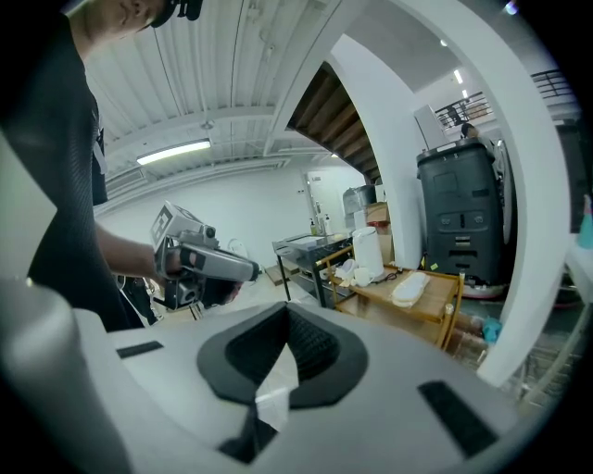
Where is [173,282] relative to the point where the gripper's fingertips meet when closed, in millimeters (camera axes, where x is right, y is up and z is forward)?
(-165, -15, 60)

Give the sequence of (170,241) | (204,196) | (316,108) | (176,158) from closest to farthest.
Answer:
(170,241) → (316,108) → (176,158) → (204,196)

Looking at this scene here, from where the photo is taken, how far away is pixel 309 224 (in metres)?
3.627

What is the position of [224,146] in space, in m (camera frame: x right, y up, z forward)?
(-1.315, 1.813, 2.377)

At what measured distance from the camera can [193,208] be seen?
276.0 centimetres

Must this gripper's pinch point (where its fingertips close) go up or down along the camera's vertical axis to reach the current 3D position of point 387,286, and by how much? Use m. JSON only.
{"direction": "down", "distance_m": 0.187}

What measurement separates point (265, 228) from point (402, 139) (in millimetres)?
2929

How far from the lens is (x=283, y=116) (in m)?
1.696

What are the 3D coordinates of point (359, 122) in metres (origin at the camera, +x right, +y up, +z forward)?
(1.052, 1.753, 1.665)

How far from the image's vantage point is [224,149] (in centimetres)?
246.6

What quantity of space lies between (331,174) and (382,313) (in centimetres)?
404.4

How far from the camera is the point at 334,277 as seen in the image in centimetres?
84.9

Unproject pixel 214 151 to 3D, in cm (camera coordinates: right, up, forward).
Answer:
(-155.0, 175.4, 240.2)

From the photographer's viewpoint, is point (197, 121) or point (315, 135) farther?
point (315, 135)

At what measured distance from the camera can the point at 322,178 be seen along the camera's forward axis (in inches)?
150.32

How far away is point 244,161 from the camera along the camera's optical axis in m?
2.818

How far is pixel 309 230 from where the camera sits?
361.9 centimetres

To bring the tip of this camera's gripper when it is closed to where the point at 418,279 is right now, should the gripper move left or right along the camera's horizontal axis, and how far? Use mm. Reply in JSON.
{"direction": "right", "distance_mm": 573}

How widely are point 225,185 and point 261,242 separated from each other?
5.188 ft

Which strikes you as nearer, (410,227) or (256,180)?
(410,227)

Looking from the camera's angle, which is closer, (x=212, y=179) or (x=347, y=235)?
(x=347, y=235)

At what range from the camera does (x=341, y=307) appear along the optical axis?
2.824 feet

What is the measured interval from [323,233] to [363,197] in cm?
117.4

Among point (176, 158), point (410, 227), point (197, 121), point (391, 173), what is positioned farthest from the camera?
point (176, 158)

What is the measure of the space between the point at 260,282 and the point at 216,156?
286.2 centimetres

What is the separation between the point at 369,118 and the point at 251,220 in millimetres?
2860

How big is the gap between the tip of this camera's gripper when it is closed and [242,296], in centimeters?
250.9
